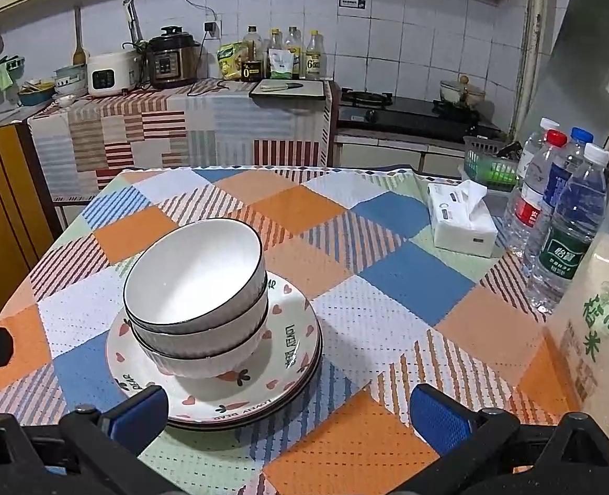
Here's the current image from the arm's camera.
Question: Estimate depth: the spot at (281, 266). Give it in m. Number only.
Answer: 0.514

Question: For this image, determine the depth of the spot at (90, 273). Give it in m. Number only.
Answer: 0.490

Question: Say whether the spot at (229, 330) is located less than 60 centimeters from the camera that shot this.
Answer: yes

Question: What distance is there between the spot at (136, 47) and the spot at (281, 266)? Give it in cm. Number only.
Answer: 162.8

